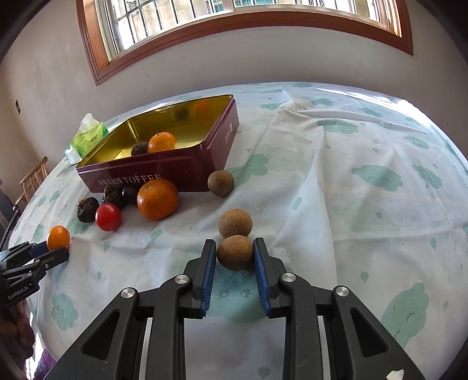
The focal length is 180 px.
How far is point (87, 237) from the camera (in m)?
0.161
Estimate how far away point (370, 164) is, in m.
0.168
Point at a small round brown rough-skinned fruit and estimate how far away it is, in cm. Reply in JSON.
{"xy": [234, 253], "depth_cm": 10.5}
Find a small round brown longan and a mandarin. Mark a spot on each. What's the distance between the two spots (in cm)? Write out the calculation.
Small round brown longan: at (220, 180), depth: about 15.9 cm
Mandarin: at (158, 197), depth: about 14.8 cm
Offset across the image: about 5.6 cm
Depth offset = 15.9 - 14.8 = 1.1 cm
Straight-line distance = sqrt(offset across the image^2 + depth offset^2) = sqrt(5.6^2 + 1.1^2) = 5.7 cm
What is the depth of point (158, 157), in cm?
15.8
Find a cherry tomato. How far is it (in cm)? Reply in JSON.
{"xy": [108, 212], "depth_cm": 15.3}
